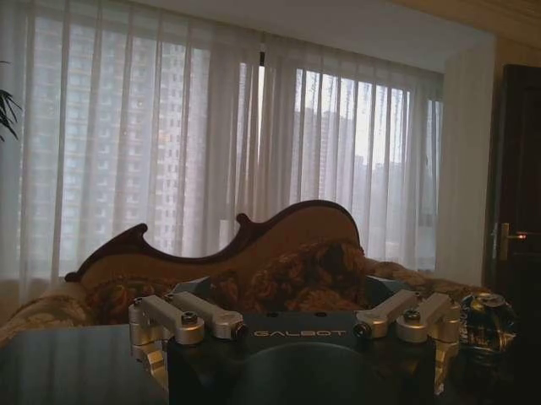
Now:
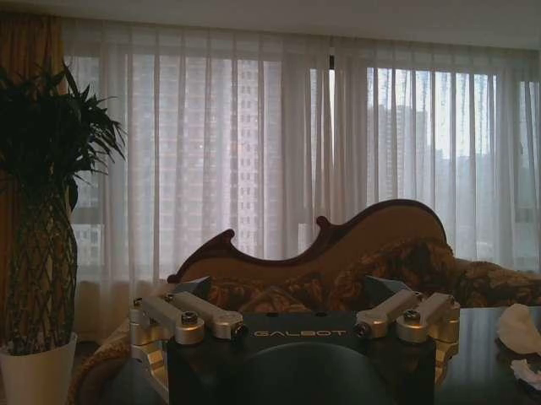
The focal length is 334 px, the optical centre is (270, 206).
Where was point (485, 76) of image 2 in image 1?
[401, 91]
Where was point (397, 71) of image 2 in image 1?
[324, 76]
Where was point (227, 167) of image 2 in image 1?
[148, 157]
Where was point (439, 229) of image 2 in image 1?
[354, 231]
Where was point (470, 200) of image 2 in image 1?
[382, 204]
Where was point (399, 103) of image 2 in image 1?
[324, 107]
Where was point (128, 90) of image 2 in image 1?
[28, 59]
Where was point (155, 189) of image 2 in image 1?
[59, 175]
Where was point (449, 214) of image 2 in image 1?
[363, 216]
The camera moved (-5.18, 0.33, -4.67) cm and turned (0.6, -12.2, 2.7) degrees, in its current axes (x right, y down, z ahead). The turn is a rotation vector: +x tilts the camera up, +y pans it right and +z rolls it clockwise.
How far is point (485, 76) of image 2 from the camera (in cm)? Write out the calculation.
Match in image 1: (401, 91)
Lens distortion: small
With the camera's turn undone = (401, 91) rotated by (-0.6, 12.2, -2.7) degrees = (485, 73)
Disparity in y = 73 - 76 = -3 px, too small to triangulate
Estimated depth ≈ 285.1 cm
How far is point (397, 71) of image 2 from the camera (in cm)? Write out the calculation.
Match in image 1: (324, 76)
Lens distortion: small
With the camera's turn undone = (324, 76) rotated by (-0.6, 12.2, -2.7) degrees = (394, 68)
Disparity in x = 394 - 397 = -3 px, too small to triangulate
Estimated depth ≈ 275.7 cm
